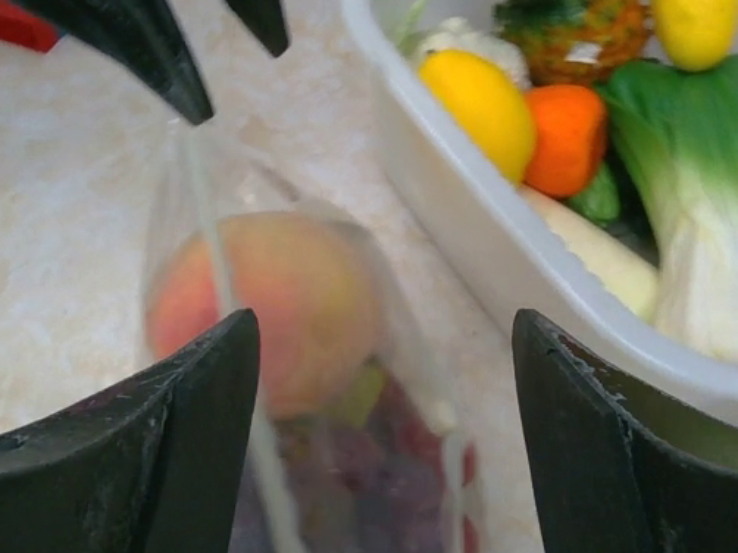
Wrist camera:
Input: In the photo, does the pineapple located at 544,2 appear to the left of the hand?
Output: No
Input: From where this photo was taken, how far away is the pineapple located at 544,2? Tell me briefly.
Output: 41.6 cm, roughly.
